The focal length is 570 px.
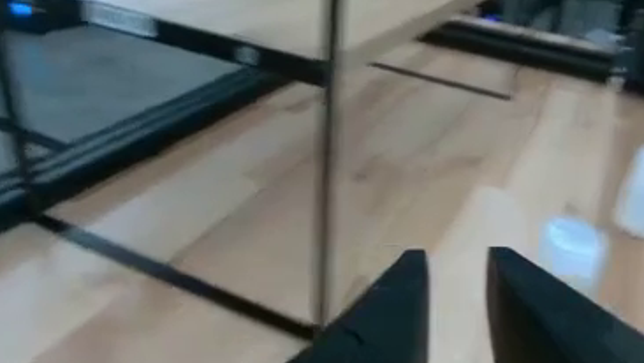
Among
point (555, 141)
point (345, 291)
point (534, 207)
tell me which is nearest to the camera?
point (345, 291)

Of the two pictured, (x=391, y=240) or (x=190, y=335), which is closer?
(x=190, y=335)

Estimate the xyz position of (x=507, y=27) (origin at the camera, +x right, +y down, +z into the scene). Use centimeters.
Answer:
(26.4, -21.9, 78.1)

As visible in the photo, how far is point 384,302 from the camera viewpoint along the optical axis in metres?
0.080

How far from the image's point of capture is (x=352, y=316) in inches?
3.01

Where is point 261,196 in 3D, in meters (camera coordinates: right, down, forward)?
(-0.041, 0.010, 0.411)

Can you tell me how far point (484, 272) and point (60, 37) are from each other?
3.308 metres

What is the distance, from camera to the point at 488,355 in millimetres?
287

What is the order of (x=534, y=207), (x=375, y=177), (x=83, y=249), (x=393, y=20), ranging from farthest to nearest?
(x=375, y=177) → (x=534, y=207) → (x=83, y=249) → (x=393, y=20)

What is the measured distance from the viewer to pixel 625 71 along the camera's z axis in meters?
0.638

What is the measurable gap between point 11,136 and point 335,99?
22.2cm

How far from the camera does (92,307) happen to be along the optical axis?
314 mm

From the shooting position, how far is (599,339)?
6.4 cm

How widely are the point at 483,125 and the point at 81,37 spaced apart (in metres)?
3.119

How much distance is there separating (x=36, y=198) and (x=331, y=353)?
358 millimetres

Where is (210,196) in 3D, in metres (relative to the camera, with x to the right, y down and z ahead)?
(-0.075, 0.010, 0.408)

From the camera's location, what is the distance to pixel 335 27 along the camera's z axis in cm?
21.4

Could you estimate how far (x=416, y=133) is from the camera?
513 mm

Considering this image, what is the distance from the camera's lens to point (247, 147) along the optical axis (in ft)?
1.552

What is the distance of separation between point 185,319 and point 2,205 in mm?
143

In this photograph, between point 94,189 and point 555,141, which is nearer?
point 94,189

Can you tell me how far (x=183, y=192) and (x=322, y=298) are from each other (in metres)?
0.168

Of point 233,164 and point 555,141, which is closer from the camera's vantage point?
point 233,164
